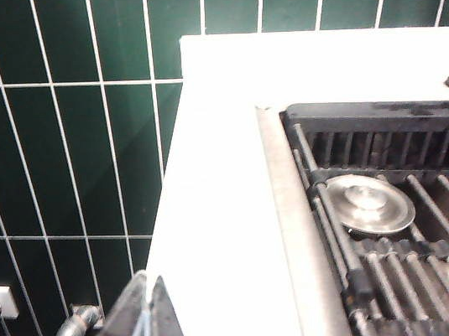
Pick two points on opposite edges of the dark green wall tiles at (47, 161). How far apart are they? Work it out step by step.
Physical size ≈ 7.0 cm
Endpoints: (27, 167), (65, 157)
Size in the image = √((65 − 27)² + (167 − 157)²) = 39 px
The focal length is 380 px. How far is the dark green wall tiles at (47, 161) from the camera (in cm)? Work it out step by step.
Distance = focal length × physical size / size in the image = 380 × 7.0 / 39 = 68.2 cm
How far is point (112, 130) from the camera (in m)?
0.610
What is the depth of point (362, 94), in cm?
47.1
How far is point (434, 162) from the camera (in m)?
0.418
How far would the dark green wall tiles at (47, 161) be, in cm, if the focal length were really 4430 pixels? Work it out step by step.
Distance = focal length × physical size / size in the image = 4430 × 7.0 / 39 = 795.1 cm
